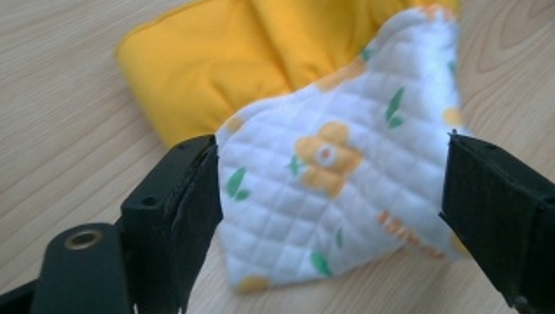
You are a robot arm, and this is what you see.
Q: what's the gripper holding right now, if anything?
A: nothing, its jaws are open
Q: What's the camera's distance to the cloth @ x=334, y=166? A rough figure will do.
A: 6in
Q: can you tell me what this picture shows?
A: a gripper's open black jaws are over a yellow and white quilted cloth item with a flower print, lying on a light wood-grain surface.
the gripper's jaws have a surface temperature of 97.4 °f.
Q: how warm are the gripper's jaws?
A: the gripper's jaws are at 97.4 °f.
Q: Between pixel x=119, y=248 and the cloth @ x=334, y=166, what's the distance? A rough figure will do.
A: 4in
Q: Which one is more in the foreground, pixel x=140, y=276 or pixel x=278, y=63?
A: Pixel x=140, y=276
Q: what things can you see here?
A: yellow and white floral quilted cloth item, wood-grain surface, black gripper jaws
